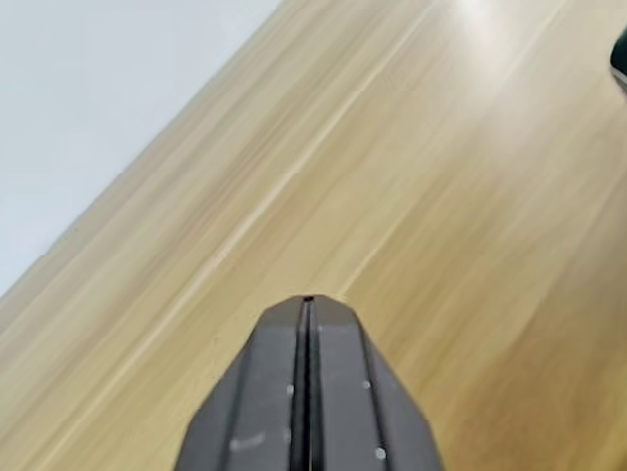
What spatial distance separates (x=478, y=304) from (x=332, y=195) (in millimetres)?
113

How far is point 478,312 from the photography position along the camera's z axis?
0.132m

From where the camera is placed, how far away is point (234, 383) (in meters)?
0.064

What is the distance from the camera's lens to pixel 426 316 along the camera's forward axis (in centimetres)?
14.2

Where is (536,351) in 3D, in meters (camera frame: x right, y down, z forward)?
(0.066, 0.034, 0.115)

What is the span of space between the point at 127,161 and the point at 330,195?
1.341 ft

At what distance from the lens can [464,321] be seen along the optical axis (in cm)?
13.3

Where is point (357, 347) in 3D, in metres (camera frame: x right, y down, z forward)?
(0.008, 0.021, 0.071)

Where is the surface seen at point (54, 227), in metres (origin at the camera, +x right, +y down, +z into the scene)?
(-0.332, -0.009, 0.492)

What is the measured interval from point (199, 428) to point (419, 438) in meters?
0.034

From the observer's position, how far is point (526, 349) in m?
0.117

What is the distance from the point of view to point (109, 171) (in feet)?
1.715

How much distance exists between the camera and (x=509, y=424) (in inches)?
4.21

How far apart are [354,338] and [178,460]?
0.036 m

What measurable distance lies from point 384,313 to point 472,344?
0.036 meters

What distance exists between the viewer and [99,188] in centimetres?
51.8

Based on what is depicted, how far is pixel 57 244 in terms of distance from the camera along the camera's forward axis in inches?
18.96
